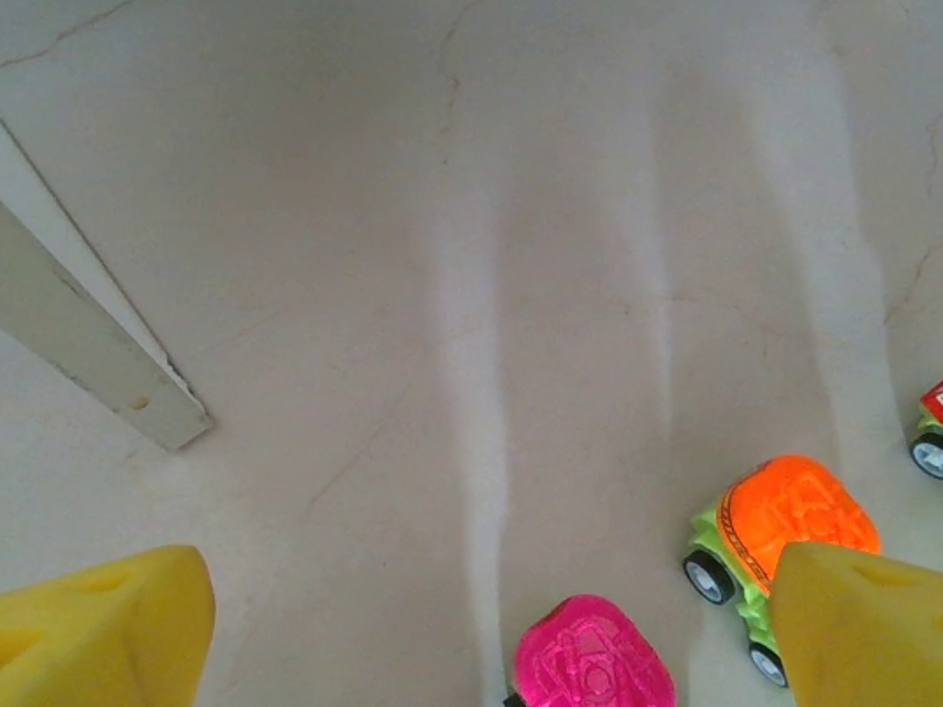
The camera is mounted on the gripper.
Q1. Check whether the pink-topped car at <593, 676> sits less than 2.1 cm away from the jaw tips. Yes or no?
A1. no

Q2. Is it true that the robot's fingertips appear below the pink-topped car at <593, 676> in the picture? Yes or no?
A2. no

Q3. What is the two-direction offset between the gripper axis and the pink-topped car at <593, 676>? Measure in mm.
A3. right by 19, down by 41

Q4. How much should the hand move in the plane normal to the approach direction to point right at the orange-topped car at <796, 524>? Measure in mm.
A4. right by 62, down by 25

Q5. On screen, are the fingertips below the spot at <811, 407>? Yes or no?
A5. yes

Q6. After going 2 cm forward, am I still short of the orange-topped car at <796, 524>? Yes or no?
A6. yes

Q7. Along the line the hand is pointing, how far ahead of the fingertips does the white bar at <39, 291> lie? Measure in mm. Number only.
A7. 19

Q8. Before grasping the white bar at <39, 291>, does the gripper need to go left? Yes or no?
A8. yes

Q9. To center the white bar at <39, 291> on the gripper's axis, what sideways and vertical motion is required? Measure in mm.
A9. left by 63, up by 34

